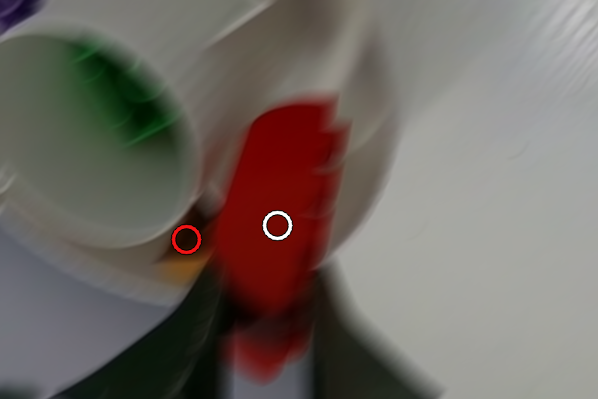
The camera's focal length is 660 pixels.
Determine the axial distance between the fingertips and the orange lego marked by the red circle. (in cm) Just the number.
5.0
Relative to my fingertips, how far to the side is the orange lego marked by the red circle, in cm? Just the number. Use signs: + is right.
-3.3
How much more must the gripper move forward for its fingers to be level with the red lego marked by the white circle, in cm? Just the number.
0.7
